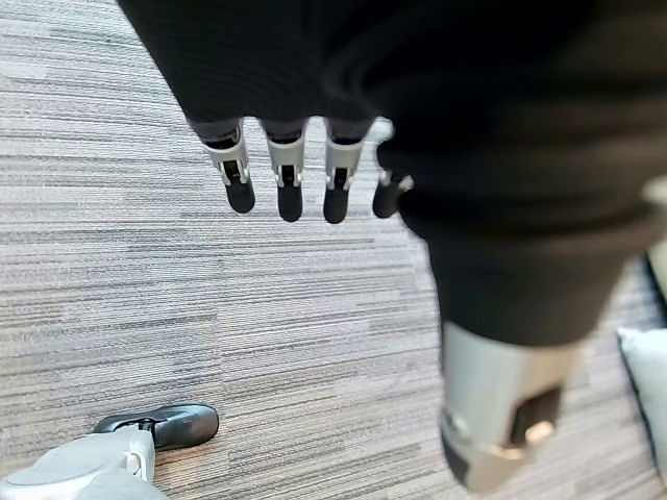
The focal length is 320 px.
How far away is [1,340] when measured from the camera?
489 mm

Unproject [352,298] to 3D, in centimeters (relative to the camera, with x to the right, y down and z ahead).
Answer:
(2.6, 6.0, 68.0)

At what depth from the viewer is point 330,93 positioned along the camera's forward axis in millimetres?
74

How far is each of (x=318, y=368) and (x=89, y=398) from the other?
36.8 cm

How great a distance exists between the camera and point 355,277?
69.3 centimetres

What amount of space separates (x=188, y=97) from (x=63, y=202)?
25.33 inches

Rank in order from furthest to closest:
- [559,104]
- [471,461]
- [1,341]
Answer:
[1,341] > [471,461] > [559,104]

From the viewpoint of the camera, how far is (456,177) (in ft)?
0.177

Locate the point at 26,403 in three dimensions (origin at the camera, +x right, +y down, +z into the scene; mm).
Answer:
(-468, 199, 482)

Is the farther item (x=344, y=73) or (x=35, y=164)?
(x=35, y=164)

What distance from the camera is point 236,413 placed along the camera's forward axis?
1.870 feet

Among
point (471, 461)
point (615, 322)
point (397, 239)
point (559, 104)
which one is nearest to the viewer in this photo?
point (559, 104)

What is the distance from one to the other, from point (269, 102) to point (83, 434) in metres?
0.631

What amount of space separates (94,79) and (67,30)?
4.75 inches

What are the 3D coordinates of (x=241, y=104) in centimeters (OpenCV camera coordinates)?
(-2.6, -4.4, 8.7)

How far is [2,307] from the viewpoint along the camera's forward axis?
497 mm

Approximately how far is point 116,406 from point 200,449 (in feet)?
0.493

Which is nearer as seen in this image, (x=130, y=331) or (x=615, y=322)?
(x=130, y=331)

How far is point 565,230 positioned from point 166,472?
0.656 m

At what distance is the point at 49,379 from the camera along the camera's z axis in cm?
49.8

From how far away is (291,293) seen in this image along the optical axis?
641 mm

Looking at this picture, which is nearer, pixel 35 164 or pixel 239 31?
pixel 239 31

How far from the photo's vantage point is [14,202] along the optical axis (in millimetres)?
533
